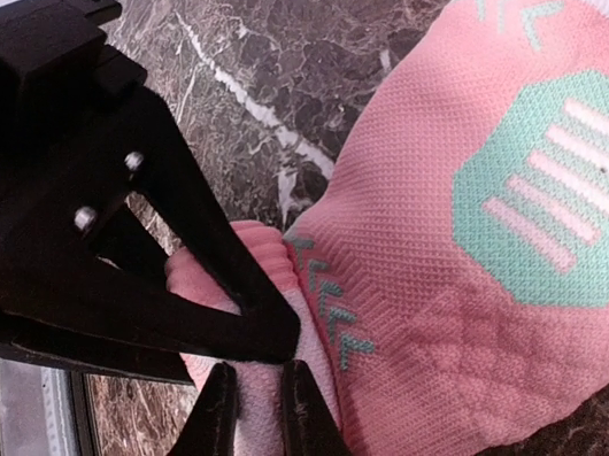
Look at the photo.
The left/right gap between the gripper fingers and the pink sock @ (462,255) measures 0.040 m to the right.
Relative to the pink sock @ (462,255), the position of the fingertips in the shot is lower.
